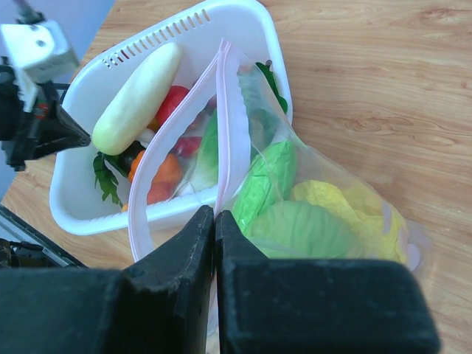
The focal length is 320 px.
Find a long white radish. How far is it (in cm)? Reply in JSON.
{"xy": [127, 116], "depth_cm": 46.0}
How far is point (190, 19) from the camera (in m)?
0.445
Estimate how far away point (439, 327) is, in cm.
32.5
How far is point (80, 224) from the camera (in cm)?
38.4
